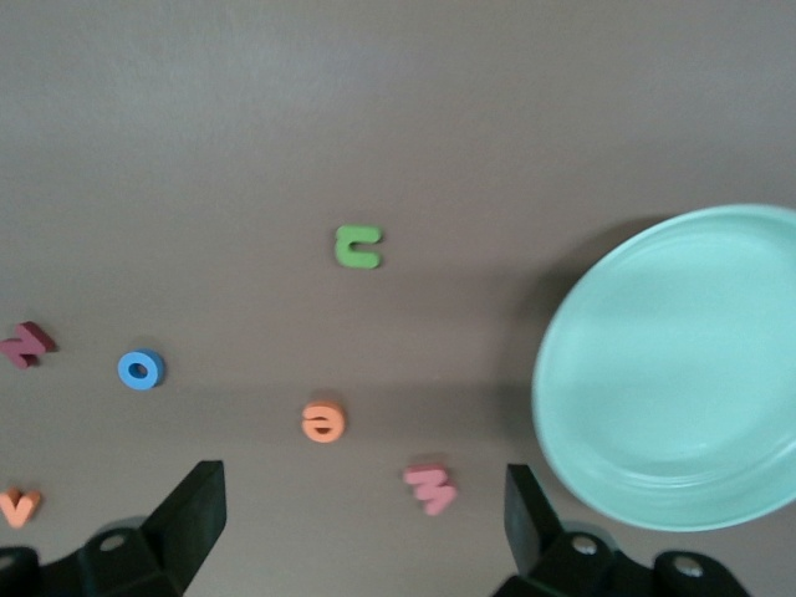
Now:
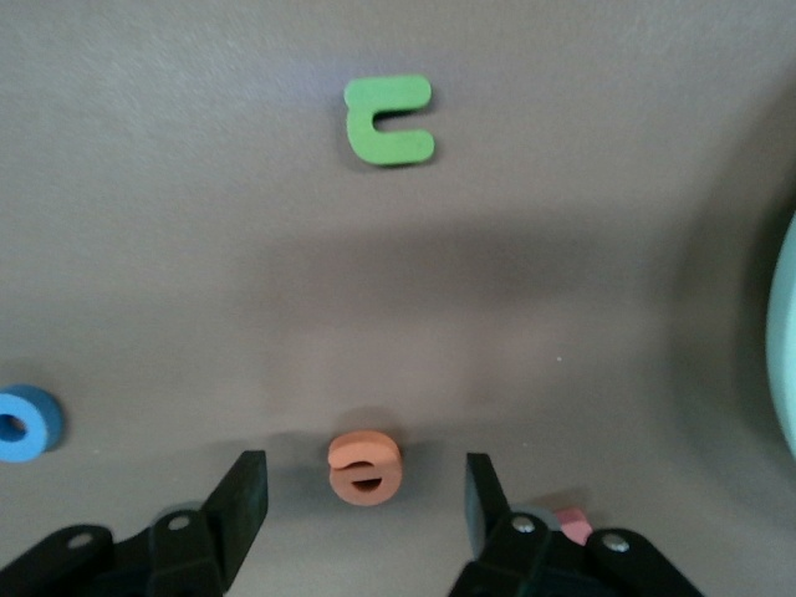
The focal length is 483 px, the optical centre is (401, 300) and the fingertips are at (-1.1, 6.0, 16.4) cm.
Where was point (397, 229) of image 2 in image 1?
[354, 298]
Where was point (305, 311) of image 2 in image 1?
[302, 332]
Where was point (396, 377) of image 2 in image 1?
[346, 373]
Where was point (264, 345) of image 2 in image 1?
[278, 347]
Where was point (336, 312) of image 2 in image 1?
[318, 335]
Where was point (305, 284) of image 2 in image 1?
[303, 319]
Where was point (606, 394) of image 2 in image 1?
[461, 401]
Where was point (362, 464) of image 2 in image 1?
[321, 418]
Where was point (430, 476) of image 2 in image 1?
[360, 431]
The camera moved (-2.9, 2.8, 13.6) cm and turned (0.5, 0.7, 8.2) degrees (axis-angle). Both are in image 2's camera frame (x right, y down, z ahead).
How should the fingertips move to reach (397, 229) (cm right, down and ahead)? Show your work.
Same point in image 1: (354, 298)
Lens distortion: small
Without the rotation = (354, 298) rotated by (-0.5, -0.7, -8.2) degrees = (349, 309)
Shift in y = 309 - 229 = 80 px
Pixels from centre = 309 - 300 = 9 px
Depth = (focal length × move down - pixels from centre × move ahead) / shift = (483 × 2.8 - 9 × 13.6) / 80 = (1352.4 - 122.4) / 80 = 1230 / 80 = 15.4 cm
Right of the camera = (x - centre x) × depth / focal length = (397 - 401) × 15.4 / 483 = -0.1 cm
Down from the camera = (y - centre y) × depth / focal length = (229 - 300) × 15.4 / 483 = -2.3 cm
From the fingertips = (right, down, depth) - fingertips = (-0.1, -2.3, 15.4) - (-1.1, 6.0, 16.4) = (1.0, -8.3, -1.0) cm
Between the fingers? no
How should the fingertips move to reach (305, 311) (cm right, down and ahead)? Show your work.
Same point in image 1: (302, 332)
Lens distortion: small
Without the rotation = (302, 332) rotated by (-0.5, -0.7, -8.2) degrees = (302, 351)
Shift in y = 351 - 311 = 40 px
Pixels from centre = 351 - 300 = 51 px
Depth = (focal length × move down - pixels from centre × move ahead) / shift = (483 × 2.8 - 51 × 13.6) / 40 = (1352.4 - 693.6) / 40 = 658.8 / 40 = 16.5 cm
Right of the camera = (x - centre x) × depth / focal length = (305 - 401) × 16.5 / 483 = -3.3 cm
Down from the camera = (y - centre y) × depth / focal length = (311 - 300) × 16.5 / 483 = 0.4 cm
From the fingertips = (right, down, depth) - fingertips = (-3.3, 0.4, 16.5) - (-1.1, 6.0, 16.4) = (-2.2, -5.6, 0.1) cm
Between the fingers? no
